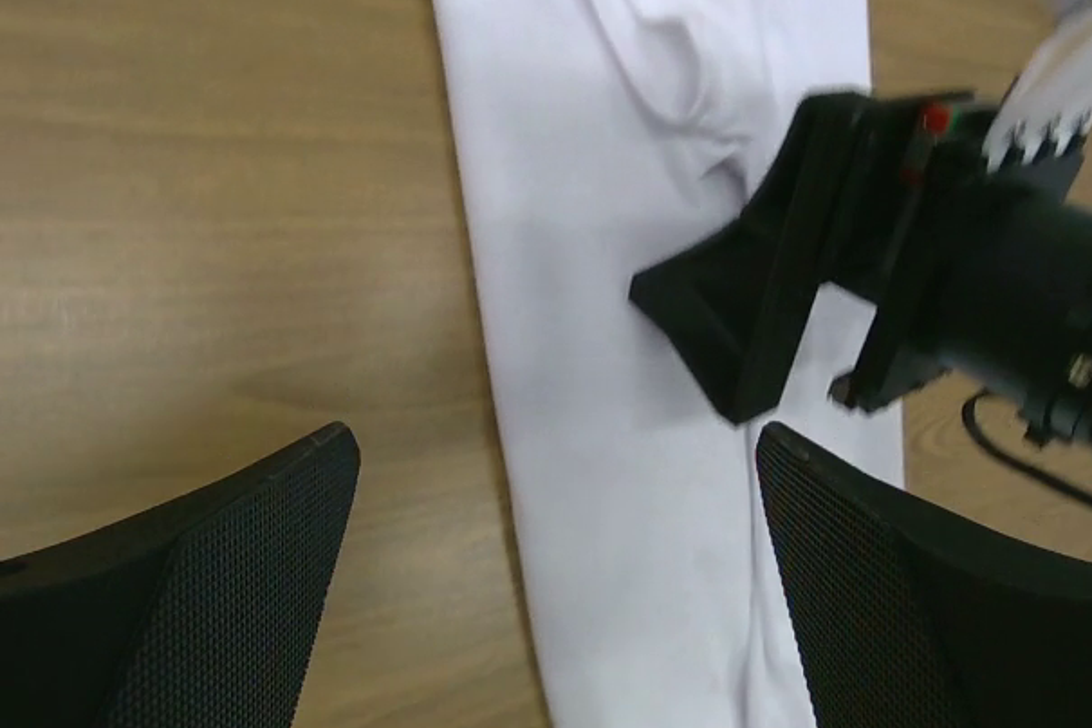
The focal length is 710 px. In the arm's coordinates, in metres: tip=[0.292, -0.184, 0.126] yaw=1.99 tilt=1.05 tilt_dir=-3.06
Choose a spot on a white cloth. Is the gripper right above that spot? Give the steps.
White cloth: at (636, 53)
Going straight down, the gripper lands at: (405, 430)
Offset right in the image ~ 0.093 m
Offset up in the image ~ 0.157 m
Image right, in the arm's axes = (cos(yaw), sin(yaw)) = (cos(1.99), sin(1.99)) = (-0.407, 0.913)
Image up, in the arm's axes = (-sin(yaw), cos(yaw)) = (-0.913, -0.407)
Move = offset right * image right + offset up * image up = 0.093 * (-0.407, 0.913) + 0.157 * (-0.913, -0.407) = (-0.181, 0.021) m
New position = tip + move = (0.292, -0.184) + (-0.181, 0.021) = (0.111, -0.163) m
Length of the move = sqrt((-0.181)**2 + 0.021**2) = 0.182 m
Lined up (within 0.02 m)? 0.182 >= 0.02, so no
